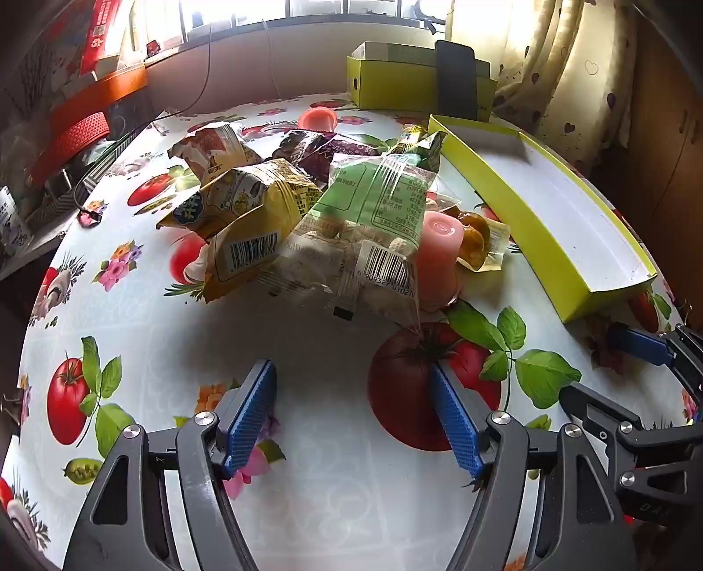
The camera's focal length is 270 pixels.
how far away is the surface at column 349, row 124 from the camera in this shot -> 32.6 centimeters.
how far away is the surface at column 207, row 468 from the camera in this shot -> 5.2 centimeters.
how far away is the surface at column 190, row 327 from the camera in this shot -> 13.5 centimeters.
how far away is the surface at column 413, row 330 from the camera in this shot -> 13.5 centimeters.
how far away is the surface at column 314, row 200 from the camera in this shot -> 14.9 centimeters.
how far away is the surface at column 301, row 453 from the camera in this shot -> 10.0 centimeters.
